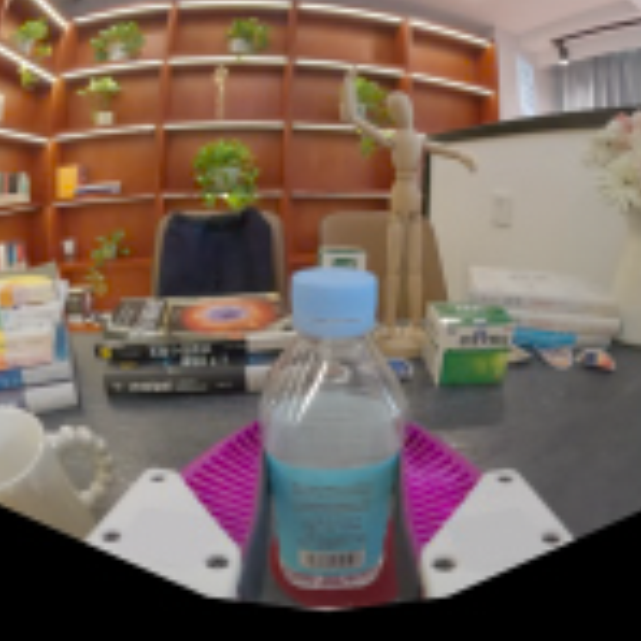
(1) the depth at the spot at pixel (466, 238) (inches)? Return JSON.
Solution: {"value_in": 44.3}
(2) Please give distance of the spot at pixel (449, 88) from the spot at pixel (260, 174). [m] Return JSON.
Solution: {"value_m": 1.530}
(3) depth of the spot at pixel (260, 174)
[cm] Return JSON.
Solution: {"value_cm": 226.3}
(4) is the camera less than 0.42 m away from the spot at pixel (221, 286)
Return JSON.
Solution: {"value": false}
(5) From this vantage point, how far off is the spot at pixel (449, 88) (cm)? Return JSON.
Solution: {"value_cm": 223.8}
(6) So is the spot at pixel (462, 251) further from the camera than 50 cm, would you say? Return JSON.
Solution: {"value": true}
